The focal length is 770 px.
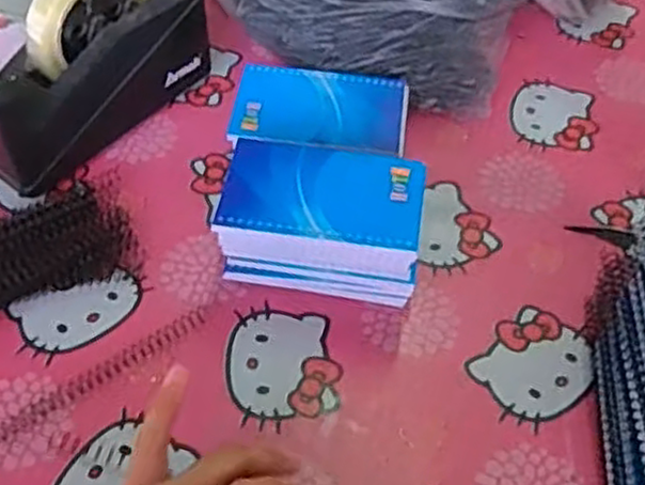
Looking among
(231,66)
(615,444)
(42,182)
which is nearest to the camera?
(615,444)

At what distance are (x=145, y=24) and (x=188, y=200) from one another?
0.144m

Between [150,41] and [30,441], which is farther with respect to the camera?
[150,41]

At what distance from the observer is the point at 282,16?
2.087 feet

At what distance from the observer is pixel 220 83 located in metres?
0.691

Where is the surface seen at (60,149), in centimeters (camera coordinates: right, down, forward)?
(-20.4, -7.3, 59.4)

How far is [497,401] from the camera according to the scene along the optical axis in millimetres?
512

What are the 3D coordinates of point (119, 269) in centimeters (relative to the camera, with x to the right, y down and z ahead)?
(-14.9, 1.9, 56.1)

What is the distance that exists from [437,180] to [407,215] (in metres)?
0.128

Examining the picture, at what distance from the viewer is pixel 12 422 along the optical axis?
19.37 inches

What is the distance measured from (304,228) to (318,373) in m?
0.100

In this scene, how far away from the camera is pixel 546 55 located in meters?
0.731

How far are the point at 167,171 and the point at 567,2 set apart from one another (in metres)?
0.401

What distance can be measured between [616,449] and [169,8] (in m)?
0.459

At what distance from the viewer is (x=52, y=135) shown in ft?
1.908

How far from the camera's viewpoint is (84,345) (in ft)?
1.733

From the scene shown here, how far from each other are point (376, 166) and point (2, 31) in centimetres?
43.1

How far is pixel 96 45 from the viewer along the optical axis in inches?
22.98

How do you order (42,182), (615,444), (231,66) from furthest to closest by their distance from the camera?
(231,66), (42,182), (615,444)

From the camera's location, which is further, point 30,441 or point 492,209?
point 492,209

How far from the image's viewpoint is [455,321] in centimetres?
54.6

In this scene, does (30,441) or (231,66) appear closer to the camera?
(30,441)

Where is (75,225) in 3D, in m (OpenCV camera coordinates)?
(-0.186, -0.013, 0.574)
